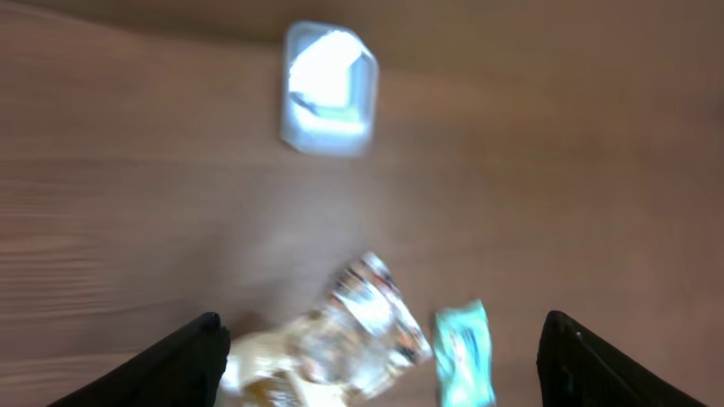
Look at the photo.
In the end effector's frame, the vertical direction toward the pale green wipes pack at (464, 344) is down.
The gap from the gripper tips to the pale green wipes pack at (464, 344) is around 41.8 centimeters.
